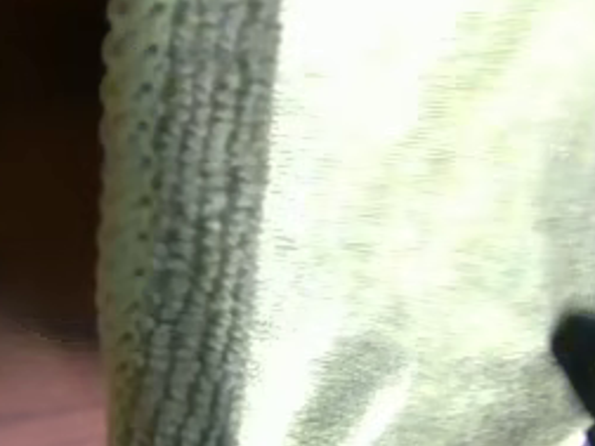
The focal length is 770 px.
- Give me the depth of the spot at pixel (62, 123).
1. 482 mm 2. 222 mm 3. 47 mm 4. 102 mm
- 4
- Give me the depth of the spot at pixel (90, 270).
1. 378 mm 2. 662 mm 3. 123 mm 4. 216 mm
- 3
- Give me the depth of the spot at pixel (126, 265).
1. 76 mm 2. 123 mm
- 1
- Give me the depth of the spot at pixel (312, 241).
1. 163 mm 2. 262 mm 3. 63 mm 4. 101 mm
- 1
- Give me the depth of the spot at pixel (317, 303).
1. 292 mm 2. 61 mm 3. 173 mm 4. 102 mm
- 3
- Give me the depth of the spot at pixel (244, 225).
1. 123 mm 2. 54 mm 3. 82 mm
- 3
